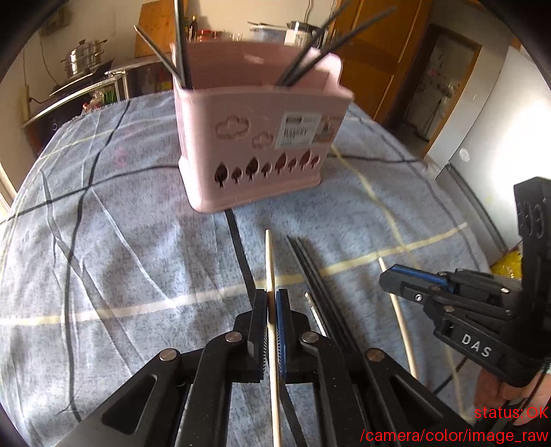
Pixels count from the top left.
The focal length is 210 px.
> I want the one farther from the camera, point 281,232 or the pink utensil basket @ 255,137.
point 281,232
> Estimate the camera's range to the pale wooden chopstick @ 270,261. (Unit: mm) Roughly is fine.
146 mm
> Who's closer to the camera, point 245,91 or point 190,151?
point 245,91
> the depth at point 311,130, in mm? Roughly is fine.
164 mm
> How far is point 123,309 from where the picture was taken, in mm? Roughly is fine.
121 mm
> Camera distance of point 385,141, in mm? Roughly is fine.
348 mm
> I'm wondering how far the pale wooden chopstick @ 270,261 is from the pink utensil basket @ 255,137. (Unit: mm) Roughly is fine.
93 mm
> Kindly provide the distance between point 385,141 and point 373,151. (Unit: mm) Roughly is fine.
83 mm
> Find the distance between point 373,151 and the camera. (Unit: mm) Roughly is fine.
308 mm
